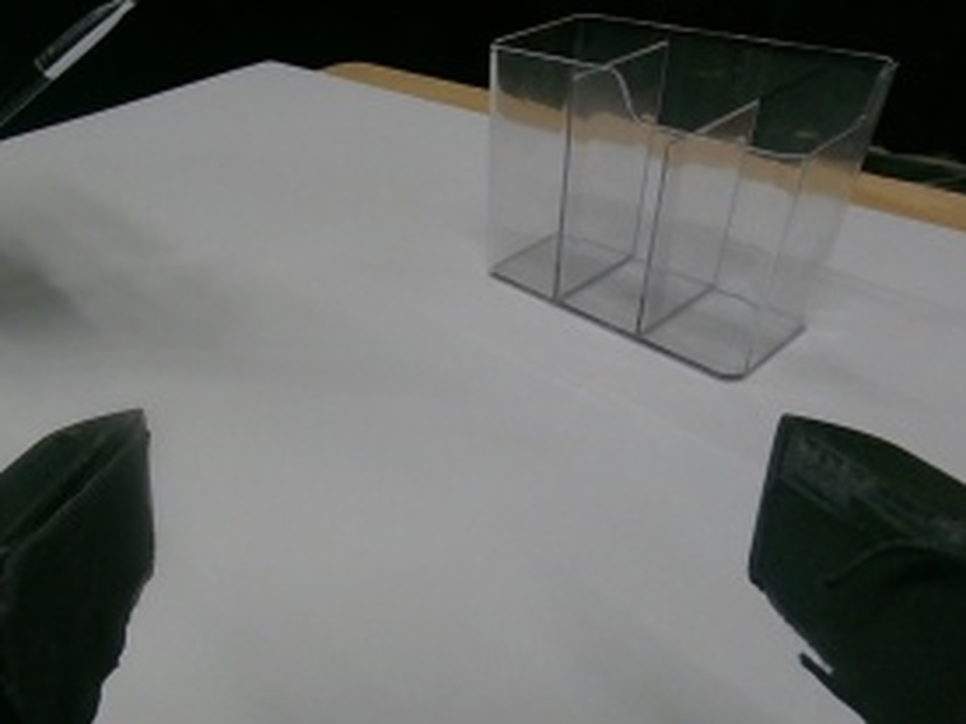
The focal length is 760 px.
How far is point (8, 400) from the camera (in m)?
0.306
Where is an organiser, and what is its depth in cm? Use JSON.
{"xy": [680, 134], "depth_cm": 25.1}
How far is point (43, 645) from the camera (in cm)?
6.9
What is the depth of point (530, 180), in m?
0.310
